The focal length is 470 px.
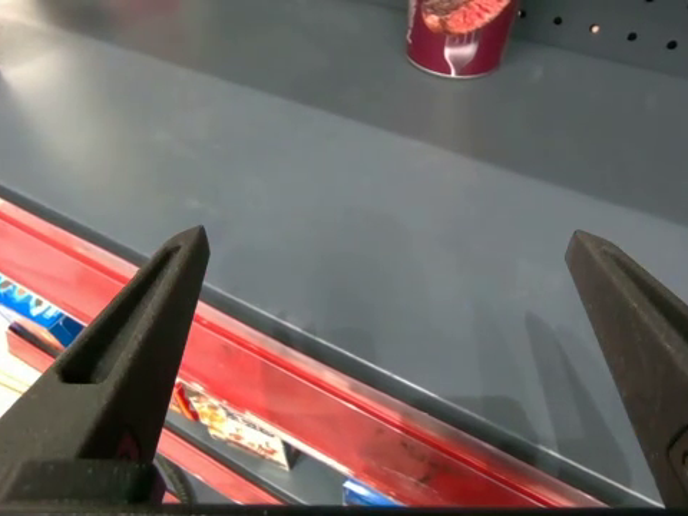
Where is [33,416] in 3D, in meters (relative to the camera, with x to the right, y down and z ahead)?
(-0.046, 0.023, 0.070)

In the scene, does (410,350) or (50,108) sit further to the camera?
(50,108)

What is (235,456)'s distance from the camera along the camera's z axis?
0.55 m

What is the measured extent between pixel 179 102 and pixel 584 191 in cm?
23.6

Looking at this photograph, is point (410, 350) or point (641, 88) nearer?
point (410, 350)

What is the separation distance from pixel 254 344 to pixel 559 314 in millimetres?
122

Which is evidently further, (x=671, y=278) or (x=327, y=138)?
(x=327, y=138)

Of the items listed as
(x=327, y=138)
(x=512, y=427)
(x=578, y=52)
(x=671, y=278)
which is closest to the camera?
(x=512, y=427)

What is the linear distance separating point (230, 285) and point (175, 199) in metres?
0.06

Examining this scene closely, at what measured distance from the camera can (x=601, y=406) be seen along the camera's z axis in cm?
16.4

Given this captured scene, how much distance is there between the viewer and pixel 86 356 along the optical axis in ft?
0.27

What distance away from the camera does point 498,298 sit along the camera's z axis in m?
0.19

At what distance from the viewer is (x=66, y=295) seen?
22.4cm

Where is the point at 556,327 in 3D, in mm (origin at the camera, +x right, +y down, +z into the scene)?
(85, 28, 184)

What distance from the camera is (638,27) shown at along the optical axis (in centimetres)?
30.9

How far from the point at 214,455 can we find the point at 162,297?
20.91 inches

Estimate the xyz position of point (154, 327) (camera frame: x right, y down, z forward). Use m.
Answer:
(-0.036, 0.013, 0.091)

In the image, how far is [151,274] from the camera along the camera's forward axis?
10.3cm

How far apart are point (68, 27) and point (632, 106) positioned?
39.4cm

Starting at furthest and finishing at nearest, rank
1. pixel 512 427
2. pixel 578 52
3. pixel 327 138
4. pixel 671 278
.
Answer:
pixel 578 52
pixel 327 138
pixel 671 278
pixel 512 427

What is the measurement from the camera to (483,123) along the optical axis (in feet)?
0.89

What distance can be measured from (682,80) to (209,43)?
0.32m

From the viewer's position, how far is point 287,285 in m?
0.20
